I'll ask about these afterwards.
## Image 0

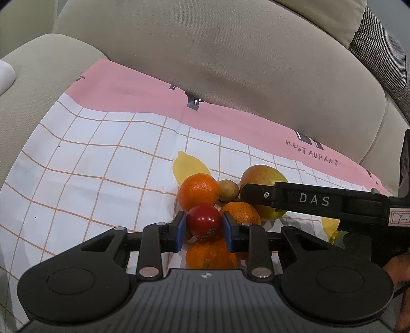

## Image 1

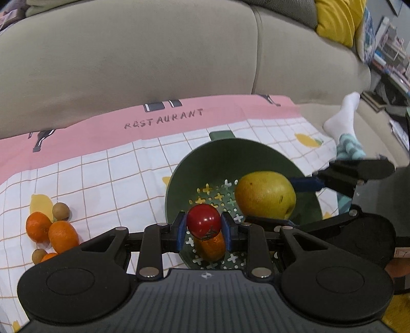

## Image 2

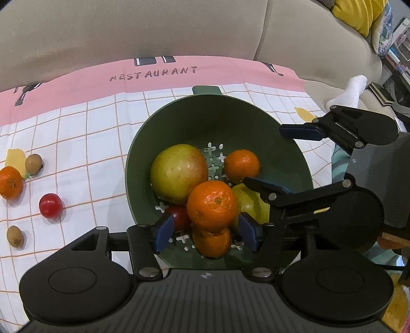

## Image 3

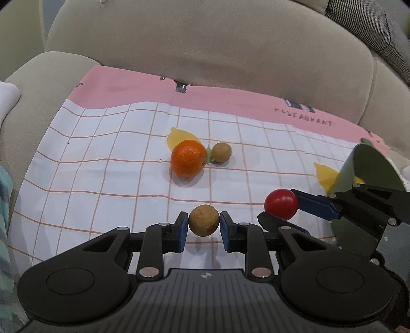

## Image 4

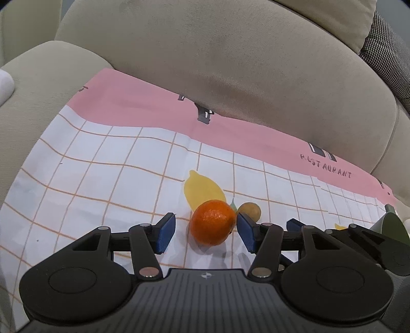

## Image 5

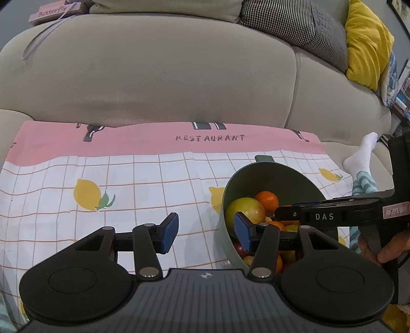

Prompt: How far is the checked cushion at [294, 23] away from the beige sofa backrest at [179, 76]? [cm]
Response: 40.4

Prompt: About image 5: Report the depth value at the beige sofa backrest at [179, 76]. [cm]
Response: 40.8

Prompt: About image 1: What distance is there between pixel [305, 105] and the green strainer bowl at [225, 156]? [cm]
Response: 49.3

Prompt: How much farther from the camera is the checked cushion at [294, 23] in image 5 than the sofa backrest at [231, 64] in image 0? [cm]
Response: 6.7

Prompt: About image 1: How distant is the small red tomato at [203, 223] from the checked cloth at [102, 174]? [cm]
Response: 20.7

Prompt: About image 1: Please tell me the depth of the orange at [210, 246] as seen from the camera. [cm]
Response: 20.2

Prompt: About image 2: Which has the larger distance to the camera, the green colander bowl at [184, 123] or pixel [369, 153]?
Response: green colander bowl at [184, 123]

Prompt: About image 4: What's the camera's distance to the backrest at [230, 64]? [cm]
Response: 31.8

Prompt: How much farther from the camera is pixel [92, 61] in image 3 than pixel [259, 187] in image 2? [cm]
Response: 17.2

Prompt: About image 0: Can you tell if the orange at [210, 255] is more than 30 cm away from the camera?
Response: No

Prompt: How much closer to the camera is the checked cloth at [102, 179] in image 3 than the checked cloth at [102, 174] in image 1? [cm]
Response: 5.8

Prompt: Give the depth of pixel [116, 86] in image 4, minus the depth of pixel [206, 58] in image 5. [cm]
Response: -11.3

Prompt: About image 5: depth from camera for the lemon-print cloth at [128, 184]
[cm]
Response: 30.2

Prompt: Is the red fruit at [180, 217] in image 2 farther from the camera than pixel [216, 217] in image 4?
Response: Yes

